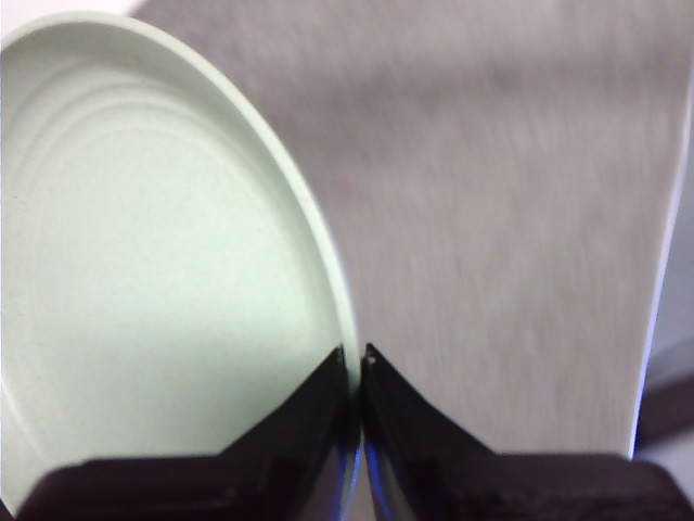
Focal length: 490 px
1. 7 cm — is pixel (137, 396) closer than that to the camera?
No
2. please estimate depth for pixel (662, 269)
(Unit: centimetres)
33.0 cm or so.
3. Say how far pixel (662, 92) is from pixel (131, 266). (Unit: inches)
Approximately 17.4 in.
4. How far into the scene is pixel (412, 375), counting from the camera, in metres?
It's 0.328 m away.
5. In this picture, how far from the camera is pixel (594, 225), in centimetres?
Roughly 36.3 cm from the viewpoint.
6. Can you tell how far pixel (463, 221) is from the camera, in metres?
It's roughly 0.393 m from the lens.
